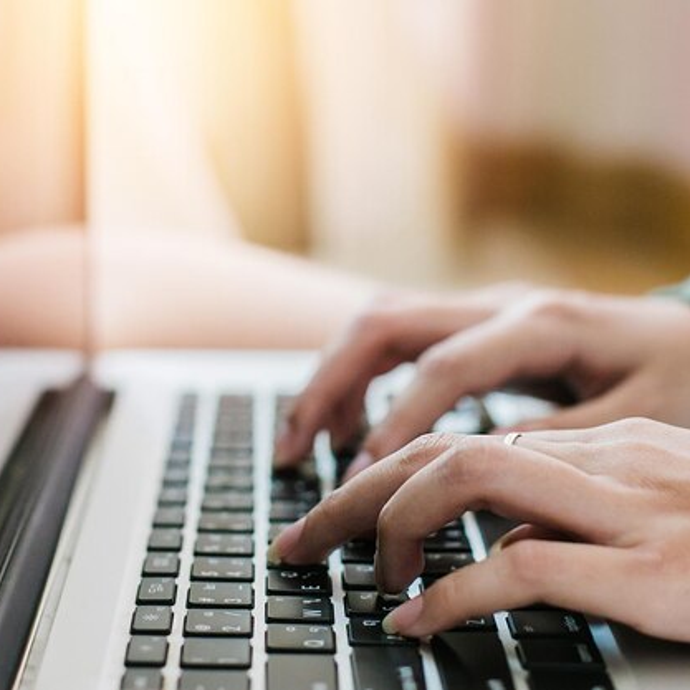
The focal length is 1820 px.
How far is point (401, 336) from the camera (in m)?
0.591
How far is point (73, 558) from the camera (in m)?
0.482
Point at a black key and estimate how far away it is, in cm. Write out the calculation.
Location: (558, 654)
Opposite edges: (518, 652), (599, 656)
Size in pixels = √((599 - 518)² + (656 - 652)²) = 81 px
Real size ≈ 1.9 cm
Depth = focal length × real size / size in pixels = 1820 × 1.9 / 81 = 42.7 cm
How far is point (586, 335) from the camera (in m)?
0.578
